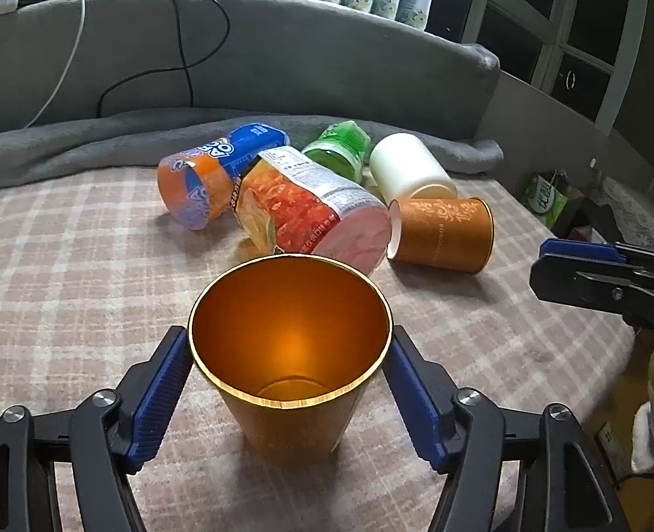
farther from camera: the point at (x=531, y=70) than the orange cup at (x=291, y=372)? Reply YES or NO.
YES
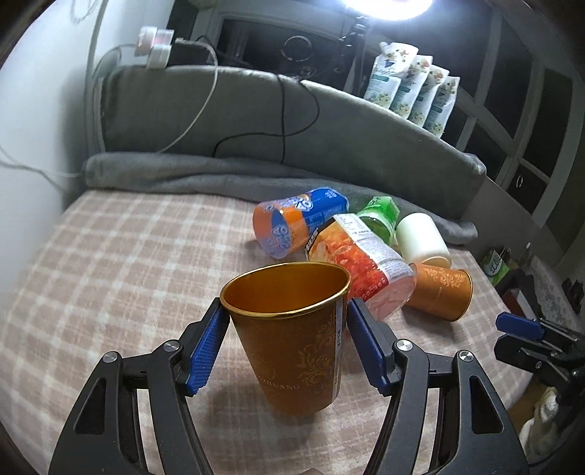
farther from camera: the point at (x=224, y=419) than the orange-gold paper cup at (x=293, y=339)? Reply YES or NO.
YES
